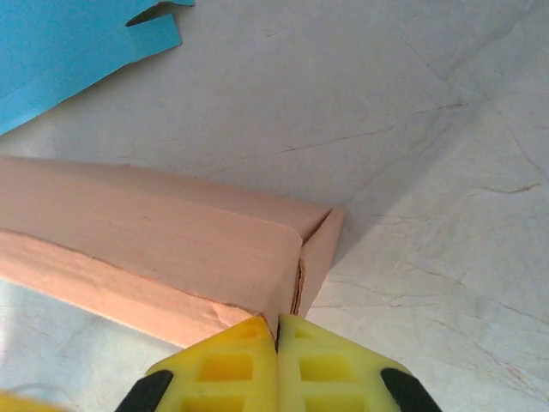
is point column 263, row 170 more distant from the lens than point column 202, row 275
1. No
2. Yes
2

In this picture, how far from the camera is point column 529, row 348?
1. 10.3 cm
2. 25.9 cm
3. 16.3 cm
4. 6.5 cm
3

Which would the camera see as farther away: point column 182, row 130 or point column 330, row 90?
1. point column 330, row 90
2. point column 182, row 130
2

Estimate the camera's range to point column 141, row 162.
1. 72.4 cm
2. 43.8 cm
3. 26.5 cm
3

